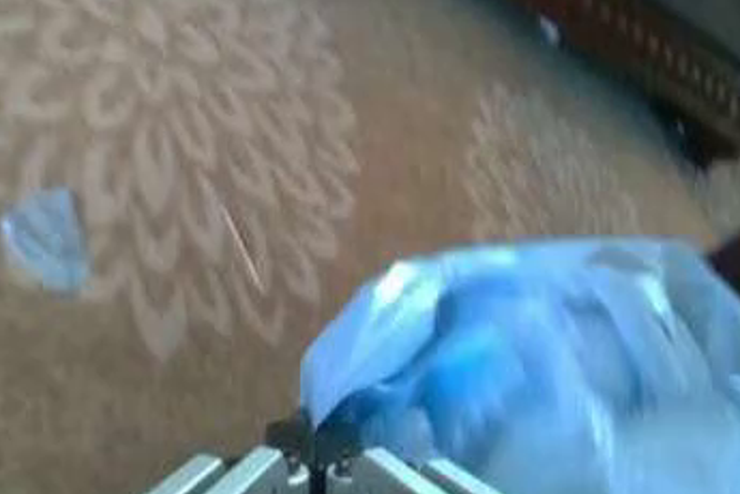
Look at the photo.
Find the true width of the small blue scrap. Round it.
Answer:
~5 cm
How far away does the small blue scrap sit from the point where this was shot? Round it.
Answer:
~46 cm
